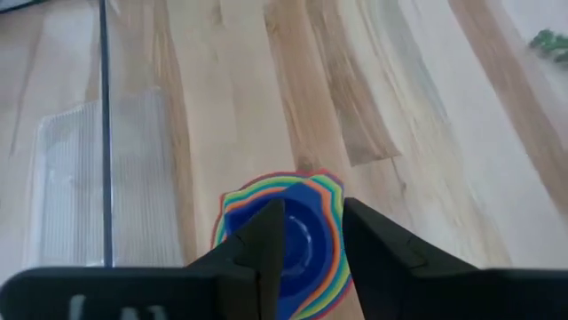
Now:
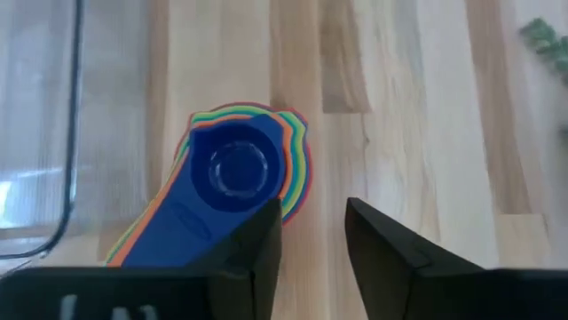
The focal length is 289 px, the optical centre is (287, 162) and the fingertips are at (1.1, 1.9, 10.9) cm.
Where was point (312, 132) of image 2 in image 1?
[346, 189]
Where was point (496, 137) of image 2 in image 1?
[543, 153]
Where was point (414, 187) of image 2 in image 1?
[470, 226]
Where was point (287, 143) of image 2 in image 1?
[327, 208]
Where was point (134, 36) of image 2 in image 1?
[155, 127]
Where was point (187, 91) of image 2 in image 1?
[212, 173]
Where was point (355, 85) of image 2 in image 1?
[377, 133]
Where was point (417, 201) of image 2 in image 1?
[478, 239]
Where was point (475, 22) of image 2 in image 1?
[479, 48]
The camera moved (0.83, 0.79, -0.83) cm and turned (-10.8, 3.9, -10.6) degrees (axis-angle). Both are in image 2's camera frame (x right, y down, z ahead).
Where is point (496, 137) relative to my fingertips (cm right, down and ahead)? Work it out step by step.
Same point in image 1: (543, 153)
Lens distortion: small
Without the rotation = (543, 153) rotated by (10.8, -3.9, 10.6) degrees = (514, 144)
Disparity in x = 514 − 496 = 18 px
Pixels from centre = 514 − 287 = 227 px
Depth = (focal length × move right − pixels from centre × move ahead) / disparity = (289 × 0.83 − 227 × (-0.83)) / 18 = (239.87 − (-188.41)) / 18 = 428.28 / 18 = 23.8 cm
Right of the camera ≈ 17.4 cm
Down from the camera ≈ -2.1 cm
From the fingertips = (right, down, depth) − fingertips = (17.4, -2.1, 23.8) − (1.1, 1.9, 10.9) = (16.3, -4.0, 12.9) cm
Is that point where the fingertips would close? no
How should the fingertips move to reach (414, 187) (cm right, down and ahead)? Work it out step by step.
Same point in image 1: (470, 226)
Lens distortion: small
Without the rotation = (470, 226) rotated by (10.8, -3.9, 10.6) degrees = (429, 198)
Disparity in x = 429 − 414 = 15 px
Pixels from centre = 429 − 287 = 142 px
Depth = (focal length × move right − pixels from centre × move ahead) / disparity = (289 × 0.83 − 142 × (-0.83)) / 15 = (239.87 − (-117.86)) / 15 = 357.73 / 15 = 23.8 cm
Right of the camera = (x − centre x) × depth / focal length = (414 − 287) × 23.8 / 289 = 10.5 cm
Down from the camera = (y − centre y) × depth / focal length = (187 − 162) × 23.8 / 289 = 2.1 cm
From the fingertips = (right, down, depth) − fingertips = (10.5, 2.1, 23.8) − (1.1, 1.9, 10.9) = (9.4, 0.2, 12.9) cm
Is that point where the fingertips would close? no
